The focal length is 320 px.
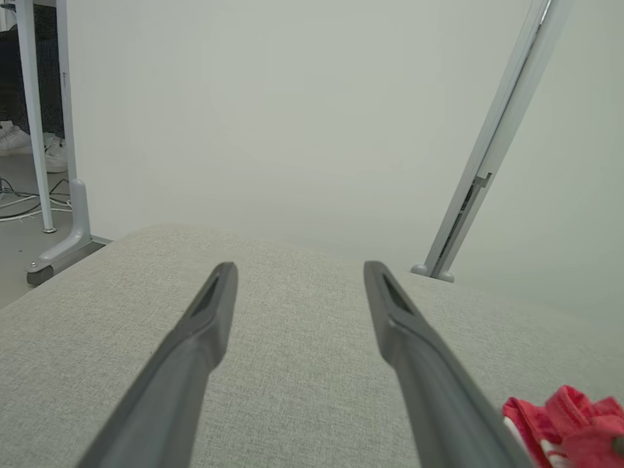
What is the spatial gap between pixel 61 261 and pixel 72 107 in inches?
16.93

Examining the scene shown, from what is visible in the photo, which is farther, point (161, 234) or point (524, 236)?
point (524, 236)

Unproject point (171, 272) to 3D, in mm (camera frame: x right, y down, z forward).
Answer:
(-160, 44, 360)

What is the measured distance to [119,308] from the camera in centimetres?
28.9

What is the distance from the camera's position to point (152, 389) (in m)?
0.060

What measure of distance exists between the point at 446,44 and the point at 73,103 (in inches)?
33.58

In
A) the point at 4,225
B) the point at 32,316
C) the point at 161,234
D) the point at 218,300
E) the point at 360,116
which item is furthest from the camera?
the point at 4,225

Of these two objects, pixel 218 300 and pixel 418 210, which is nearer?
pixel 218 300

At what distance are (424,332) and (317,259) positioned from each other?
0.398 metres

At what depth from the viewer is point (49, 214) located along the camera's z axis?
1.080 meters

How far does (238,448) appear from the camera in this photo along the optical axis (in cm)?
19.4

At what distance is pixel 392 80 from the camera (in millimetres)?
680

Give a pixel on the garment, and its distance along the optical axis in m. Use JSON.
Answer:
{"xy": [580, 422], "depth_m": 0.191}

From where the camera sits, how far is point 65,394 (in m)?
0.202

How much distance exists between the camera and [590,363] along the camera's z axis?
0.347 meters

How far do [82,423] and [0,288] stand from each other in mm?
952

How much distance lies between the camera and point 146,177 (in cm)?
81.2

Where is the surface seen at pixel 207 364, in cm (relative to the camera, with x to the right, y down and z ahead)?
(-2.5, 3.2, 7.5)
